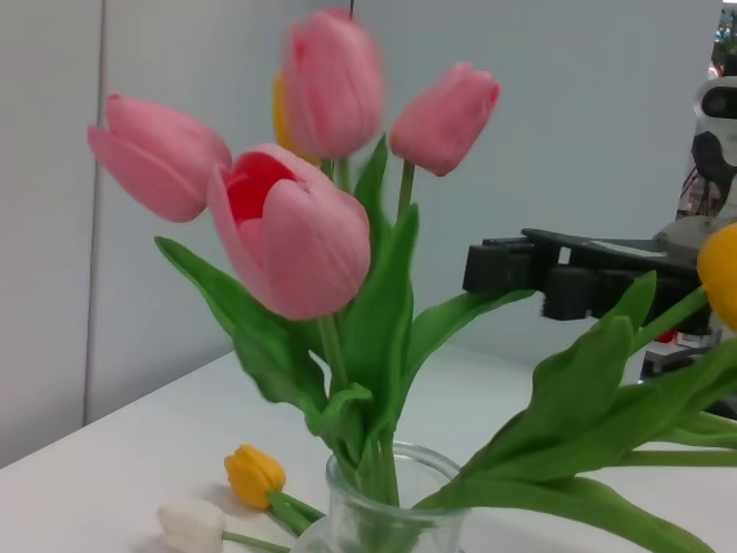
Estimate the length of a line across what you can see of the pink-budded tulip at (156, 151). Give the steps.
True size ≈ 3.0 cm
Endpoints: (131, 194), (180, 112)
Size in pixels = √((180 − 131)² + (194 − 112)²) = 96 px
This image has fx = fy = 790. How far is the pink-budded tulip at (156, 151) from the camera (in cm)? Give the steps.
Distance = focal length × true size / size in pixels = 790 × 3.0 / 96 = 24.7 cm
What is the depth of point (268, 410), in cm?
71.1
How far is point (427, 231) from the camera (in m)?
1.055
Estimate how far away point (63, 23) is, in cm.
58.6
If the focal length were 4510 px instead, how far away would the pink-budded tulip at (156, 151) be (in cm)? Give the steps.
Distance = focal length × true size / size in pixels = 4510 × 3.0 / 96 = 140.9 cm
